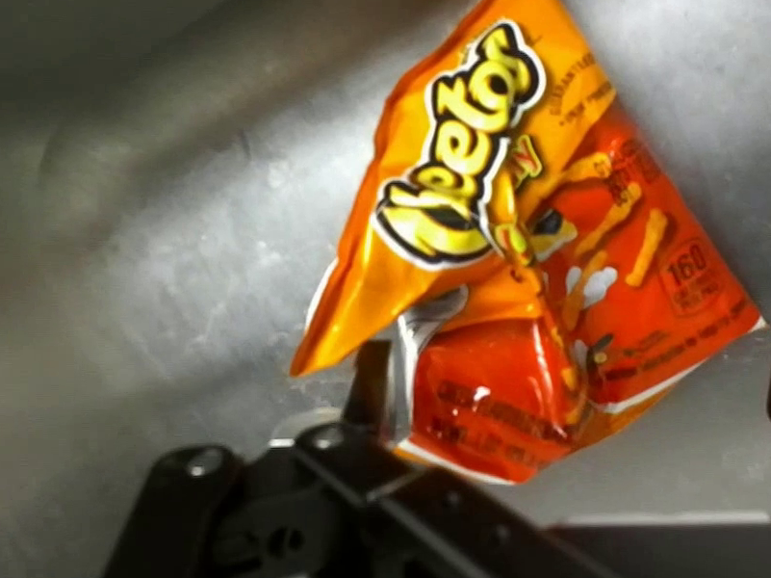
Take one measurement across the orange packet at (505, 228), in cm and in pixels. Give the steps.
Real span ≈ 10.1 cm
Opposite edges: (291, 364), (641, 143)
Apparent span = √((641 - 291)² + (364 - 143)²) = 414 px
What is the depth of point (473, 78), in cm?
16.2
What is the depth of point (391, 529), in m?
0.09
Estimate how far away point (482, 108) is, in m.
0.16
